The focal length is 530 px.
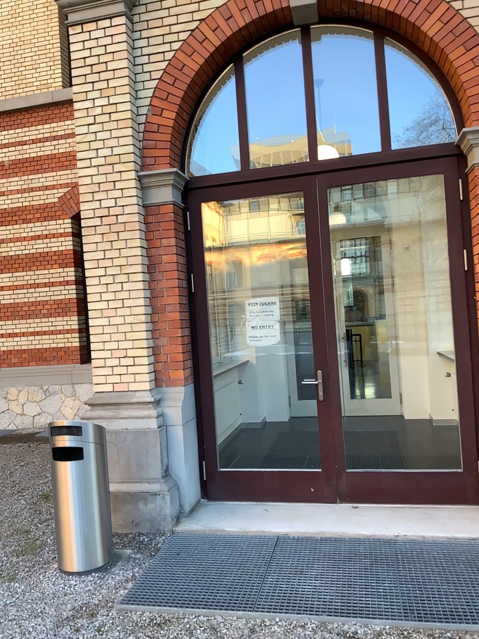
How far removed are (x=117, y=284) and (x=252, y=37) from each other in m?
2.35

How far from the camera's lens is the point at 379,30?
4.16 metres

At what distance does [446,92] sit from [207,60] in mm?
1964

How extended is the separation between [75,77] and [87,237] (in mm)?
1352

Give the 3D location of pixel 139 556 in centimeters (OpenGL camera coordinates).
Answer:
(-69, -170, -368)

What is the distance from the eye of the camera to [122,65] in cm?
439

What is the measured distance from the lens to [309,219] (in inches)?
174

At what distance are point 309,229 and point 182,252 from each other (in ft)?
3.64

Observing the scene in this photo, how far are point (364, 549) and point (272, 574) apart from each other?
0.68 metres

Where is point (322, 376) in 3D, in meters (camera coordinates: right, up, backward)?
(0.69, -0.53, -4.37)

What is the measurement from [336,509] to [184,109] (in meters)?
3.51

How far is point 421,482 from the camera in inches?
165

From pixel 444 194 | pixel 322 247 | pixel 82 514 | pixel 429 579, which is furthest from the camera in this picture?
pixel 322 247

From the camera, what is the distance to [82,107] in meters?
4.46

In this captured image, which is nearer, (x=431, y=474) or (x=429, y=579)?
(x=429, y=579)

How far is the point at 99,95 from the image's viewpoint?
4.43m

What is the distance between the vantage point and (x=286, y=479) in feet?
14.7

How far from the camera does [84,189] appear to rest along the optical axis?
447cm

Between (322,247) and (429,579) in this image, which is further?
(322,247)

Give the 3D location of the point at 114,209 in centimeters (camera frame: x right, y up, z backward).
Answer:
(-103, 86, -440)

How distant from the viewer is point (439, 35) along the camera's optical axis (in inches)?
157

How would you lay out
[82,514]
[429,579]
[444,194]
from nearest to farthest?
1. [429,579]
2. [82,514]
3. [444,194]
